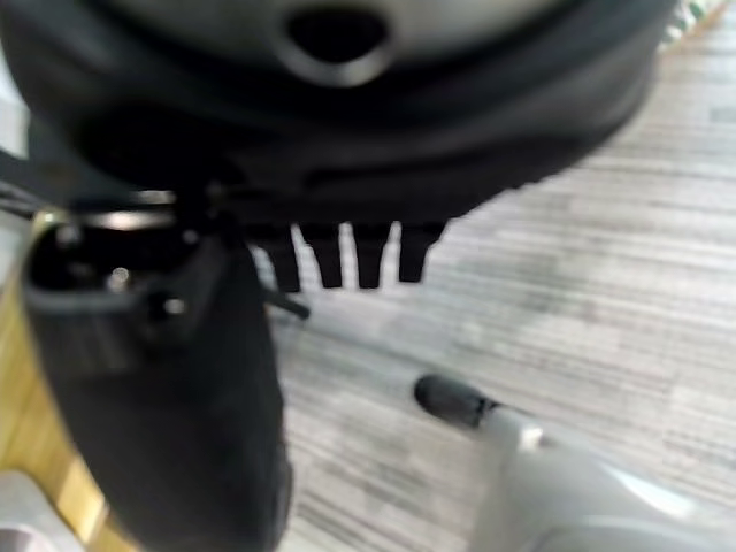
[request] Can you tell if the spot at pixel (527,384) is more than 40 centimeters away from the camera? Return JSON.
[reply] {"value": true}
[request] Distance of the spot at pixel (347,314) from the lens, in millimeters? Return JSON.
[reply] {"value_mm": 653}
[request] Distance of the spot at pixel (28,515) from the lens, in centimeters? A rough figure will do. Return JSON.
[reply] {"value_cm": 40}
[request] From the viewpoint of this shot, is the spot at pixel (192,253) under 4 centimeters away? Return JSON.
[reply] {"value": false}
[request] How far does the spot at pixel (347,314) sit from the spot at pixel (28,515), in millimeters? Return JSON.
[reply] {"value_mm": 496}
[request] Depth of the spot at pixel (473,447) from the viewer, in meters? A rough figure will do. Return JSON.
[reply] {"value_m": 0.52}
